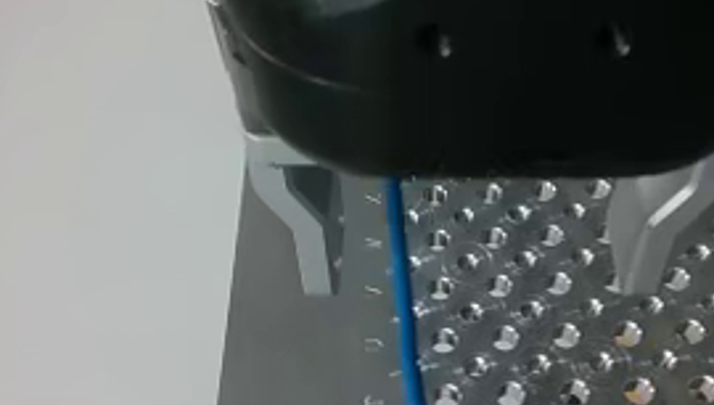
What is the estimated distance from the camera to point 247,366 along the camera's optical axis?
0.860ft

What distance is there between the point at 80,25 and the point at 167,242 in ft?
0.505

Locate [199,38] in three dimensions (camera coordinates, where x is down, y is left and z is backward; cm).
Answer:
(-7.6, 7.3, -38.6)

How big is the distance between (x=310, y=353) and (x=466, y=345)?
0.167 feet

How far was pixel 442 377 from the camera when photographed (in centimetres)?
25.2

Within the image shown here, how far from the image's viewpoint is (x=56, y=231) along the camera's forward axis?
1.029ft

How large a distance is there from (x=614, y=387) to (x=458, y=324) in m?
0.053

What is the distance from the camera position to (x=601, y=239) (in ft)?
0.918

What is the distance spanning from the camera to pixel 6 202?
1.070ft

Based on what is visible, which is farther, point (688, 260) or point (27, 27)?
point (27, 27)

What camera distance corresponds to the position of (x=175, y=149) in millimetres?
337

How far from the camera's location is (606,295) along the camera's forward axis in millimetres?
264

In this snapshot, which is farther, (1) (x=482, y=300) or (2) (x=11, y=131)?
(2) (x=11, y=131)

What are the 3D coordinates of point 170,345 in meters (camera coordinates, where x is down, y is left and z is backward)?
(0.048, 0.062, -0.274)

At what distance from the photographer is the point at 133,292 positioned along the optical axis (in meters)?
0.290

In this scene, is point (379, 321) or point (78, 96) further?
point (78, 96)

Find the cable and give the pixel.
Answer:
(408,358)

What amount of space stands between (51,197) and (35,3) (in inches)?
5.48
